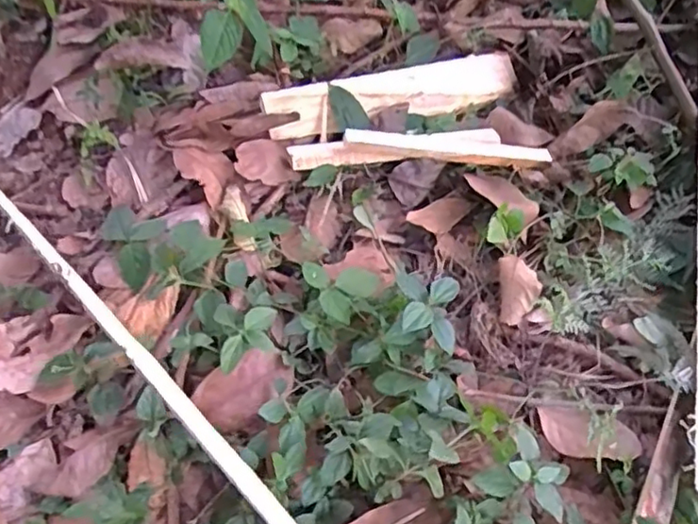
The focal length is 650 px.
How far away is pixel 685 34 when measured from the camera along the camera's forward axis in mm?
843

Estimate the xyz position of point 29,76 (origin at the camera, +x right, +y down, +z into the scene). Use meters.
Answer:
(-0.413, -0.240, 0.884)

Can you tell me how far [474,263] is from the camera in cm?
71.2

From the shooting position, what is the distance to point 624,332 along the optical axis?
618 mm

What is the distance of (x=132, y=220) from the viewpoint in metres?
0.747

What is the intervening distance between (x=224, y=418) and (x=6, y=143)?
487mm

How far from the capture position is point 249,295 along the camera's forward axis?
70.5 centimetres

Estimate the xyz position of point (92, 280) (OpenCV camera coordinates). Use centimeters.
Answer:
(-26.8, 2.0, 70.6)

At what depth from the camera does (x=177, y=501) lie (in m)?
0.605

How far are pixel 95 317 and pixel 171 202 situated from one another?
166 mm

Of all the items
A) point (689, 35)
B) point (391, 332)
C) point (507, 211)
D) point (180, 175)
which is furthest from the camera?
point (689, 35)

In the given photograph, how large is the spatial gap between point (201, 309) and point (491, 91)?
0.463 metres

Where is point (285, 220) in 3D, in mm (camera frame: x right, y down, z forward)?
(-73, -48, 759)

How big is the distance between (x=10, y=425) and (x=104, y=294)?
0.492 ft

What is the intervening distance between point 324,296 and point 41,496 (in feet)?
1.023

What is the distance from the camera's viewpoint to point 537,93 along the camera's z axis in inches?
30.87

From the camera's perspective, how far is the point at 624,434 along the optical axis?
0.575 metres

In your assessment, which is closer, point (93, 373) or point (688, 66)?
point (93, 373)

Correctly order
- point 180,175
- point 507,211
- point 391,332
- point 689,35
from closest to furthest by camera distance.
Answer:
point 391,332
point 507,211
point 180,175
point 689,35

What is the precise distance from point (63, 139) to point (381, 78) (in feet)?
1.306

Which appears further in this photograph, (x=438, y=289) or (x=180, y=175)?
(x=180, y=175)

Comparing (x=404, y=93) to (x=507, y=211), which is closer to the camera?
(x=507, y=211)

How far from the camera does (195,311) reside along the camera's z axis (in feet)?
2.233
